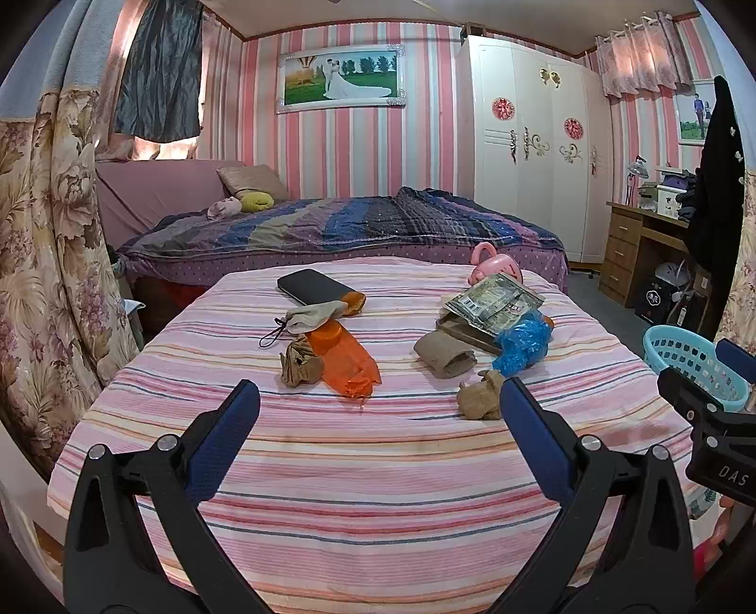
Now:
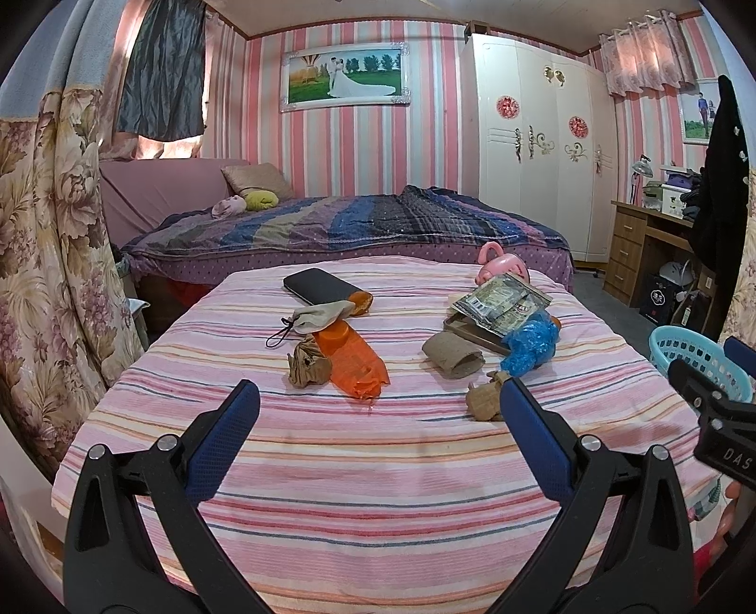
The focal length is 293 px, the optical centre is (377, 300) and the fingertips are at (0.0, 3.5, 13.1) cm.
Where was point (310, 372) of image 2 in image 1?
[302, 371]
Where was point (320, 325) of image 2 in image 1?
[313, 325]
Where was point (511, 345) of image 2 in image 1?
[503, 344]
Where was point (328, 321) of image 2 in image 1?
[321, 321]
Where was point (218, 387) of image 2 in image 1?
[211, 386]
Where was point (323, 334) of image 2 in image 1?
[315, 334]
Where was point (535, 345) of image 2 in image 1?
[526, 344]
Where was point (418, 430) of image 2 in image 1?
[409, 428]
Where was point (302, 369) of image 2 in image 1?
[294, 368]
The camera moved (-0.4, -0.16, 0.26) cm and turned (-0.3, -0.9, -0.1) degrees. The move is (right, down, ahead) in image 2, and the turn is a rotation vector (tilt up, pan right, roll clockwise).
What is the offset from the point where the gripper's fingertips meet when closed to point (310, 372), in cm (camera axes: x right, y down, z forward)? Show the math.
In image 1: (302, 371)
Lens distortion: small
With the camera's turn undone = (302, 371) rotated by (0.3, 0.9, 0.1) degrees = (307, 369)
Disparity in x = 307 - 310 = -3 px, too small to triangulate
Estimated depth ≈ 27.6 cm
Right of the camera ≈ -6.6 cm
Down from the camera ≈ 7.1 cm
Offset = (right, down, depth) - fingertips = (-6.6, 7.1, 27.6) - (0.0, 3.5, 13.1) = (-6.6, 3.6, 14.5) cm
If I closed now, would that point be between the fingertips? no
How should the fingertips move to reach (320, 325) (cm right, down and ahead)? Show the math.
In image 1: (313, 325)
Lens distortion: small
With the camera's turn undone = (313, 325) rotated by (0.3, 0.9, 0.1) degrees = (318, 323)
Disparity in x = 318 - 320 = -2 px, too small to triangulate
Estimated depth ≈ 36.2 cm
Right of the camera ≈ -7.2 cm
Down from the camera ≈ 3.2 cm
Offset = (right, down, depth) - fingertips = (-7.2, 3.2, 36.2) - (0.0, 3.5, 13.1) = (-7.2, -0.3, 23.1) cm
If I closed now, would that point be between the fingertips? no
